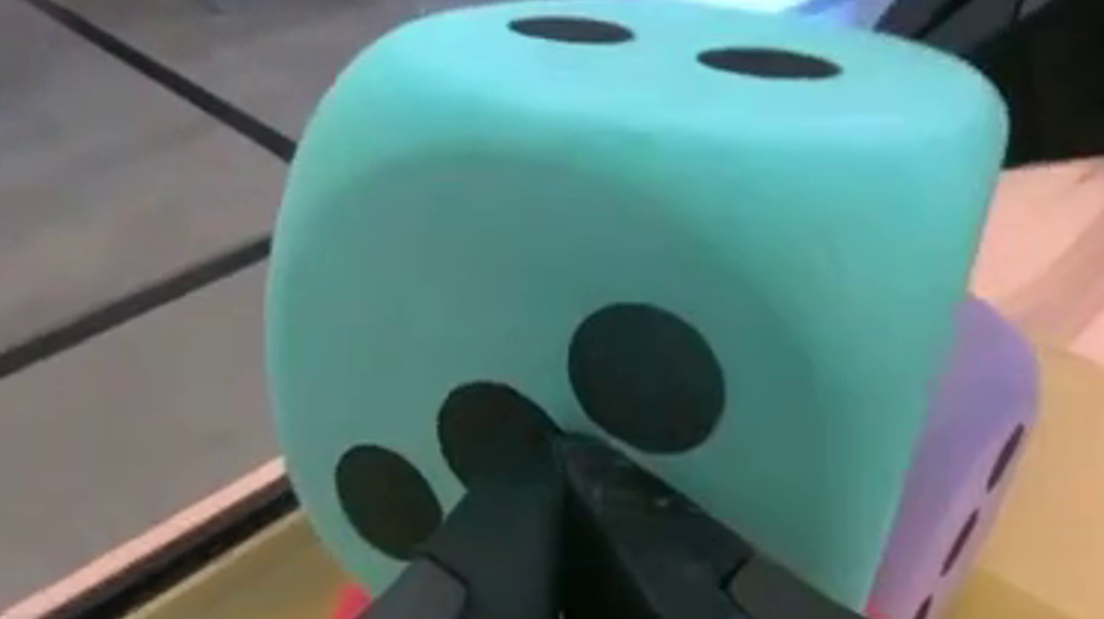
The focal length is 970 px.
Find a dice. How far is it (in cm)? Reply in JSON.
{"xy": [635, 201], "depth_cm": 9.3}
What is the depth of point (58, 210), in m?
2.197
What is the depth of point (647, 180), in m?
0.093
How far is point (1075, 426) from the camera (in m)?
0.302
